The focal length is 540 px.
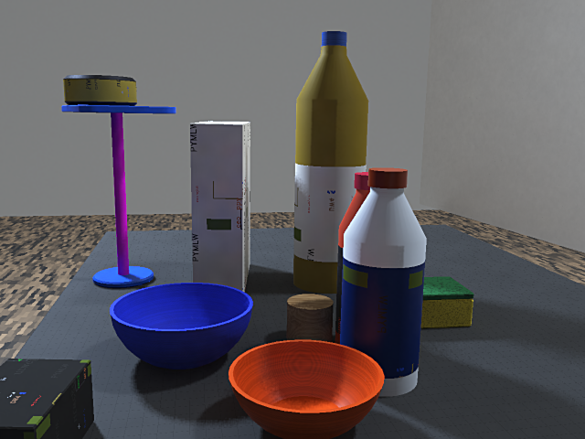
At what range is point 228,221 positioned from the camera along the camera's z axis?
0.61 meters

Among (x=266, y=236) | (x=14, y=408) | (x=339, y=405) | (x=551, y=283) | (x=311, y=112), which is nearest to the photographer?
(x=14, y=408)

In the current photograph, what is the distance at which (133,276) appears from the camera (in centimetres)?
69.1

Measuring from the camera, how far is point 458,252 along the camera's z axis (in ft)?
2.87

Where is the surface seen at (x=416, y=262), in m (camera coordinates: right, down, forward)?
(0.093, 0.033, 0.408)

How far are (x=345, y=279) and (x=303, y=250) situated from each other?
23.9 cm

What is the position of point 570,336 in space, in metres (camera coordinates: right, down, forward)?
(0.281, 0.117, 0.545)

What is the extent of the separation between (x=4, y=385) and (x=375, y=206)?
0.909ft

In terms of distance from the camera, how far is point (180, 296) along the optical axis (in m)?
0.53

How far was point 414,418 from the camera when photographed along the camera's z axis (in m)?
0.39

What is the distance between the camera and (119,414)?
390mm

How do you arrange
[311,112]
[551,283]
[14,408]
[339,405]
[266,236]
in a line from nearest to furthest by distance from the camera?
[14,408], [339,405], [311,112], [551,283], [266,236]

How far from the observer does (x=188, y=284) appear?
534 mm

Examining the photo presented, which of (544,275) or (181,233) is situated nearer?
(544,275)

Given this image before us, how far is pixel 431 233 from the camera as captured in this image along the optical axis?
3.330 ft

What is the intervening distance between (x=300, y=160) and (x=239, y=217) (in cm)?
10.9

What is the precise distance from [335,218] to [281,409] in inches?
13.48

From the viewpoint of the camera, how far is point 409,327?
1.364ft

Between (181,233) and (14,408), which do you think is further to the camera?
(181,233)

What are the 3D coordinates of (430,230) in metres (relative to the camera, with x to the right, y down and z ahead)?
(0.266, 0.022, 1.039)

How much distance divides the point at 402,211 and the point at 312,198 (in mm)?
246

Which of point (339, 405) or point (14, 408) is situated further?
point (339, 405)

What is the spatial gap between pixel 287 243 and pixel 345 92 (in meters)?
0.35
